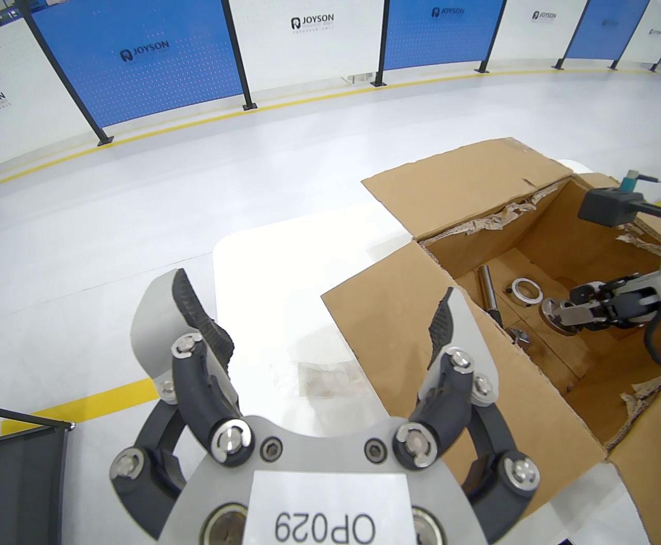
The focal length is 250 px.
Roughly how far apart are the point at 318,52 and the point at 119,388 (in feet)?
9.730

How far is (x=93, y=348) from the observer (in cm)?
107.2

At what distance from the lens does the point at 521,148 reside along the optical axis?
1.220ft

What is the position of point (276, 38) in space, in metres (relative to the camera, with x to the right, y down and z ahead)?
(-0.383, -2.093, 2.043)

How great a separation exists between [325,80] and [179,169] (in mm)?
1733

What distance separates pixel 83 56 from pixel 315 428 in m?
3.010

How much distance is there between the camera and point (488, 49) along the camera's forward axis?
8.412 ft

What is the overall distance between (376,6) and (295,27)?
756 millimetres

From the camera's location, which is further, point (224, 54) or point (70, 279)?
point (224, 54)

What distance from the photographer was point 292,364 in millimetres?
354

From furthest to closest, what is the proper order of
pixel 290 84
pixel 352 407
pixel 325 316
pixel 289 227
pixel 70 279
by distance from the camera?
1. pixel 290 84
2. pixel 70 279
3. pixel 289 227
4. pixel 325 316
5. pixel 352 407

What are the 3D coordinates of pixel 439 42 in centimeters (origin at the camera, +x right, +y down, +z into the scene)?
(124.0, -245.6, 239.5)

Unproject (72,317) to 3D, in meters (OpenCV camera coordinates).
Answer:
(-1.235, 0.194, 1.163)

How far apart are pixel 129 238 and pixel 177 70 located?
5.415 feet

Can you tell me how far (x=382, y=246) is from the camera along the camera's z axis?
1.565 feet

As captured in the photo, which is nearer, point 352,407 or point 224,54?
point 352,407

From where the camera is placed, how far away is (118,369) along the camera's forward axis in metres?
1.013

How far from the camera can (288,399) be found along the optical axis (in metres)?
0.328

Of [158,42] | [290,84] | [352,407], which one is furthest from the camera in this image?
[290,84]

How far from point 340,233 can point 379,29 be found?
9.399 feet

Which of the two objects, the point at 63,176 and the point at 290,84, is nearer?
the point at 63,176

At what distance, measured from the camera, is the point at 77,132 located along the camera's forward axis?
2074 millimetres

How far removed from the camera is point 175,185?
172.4cm
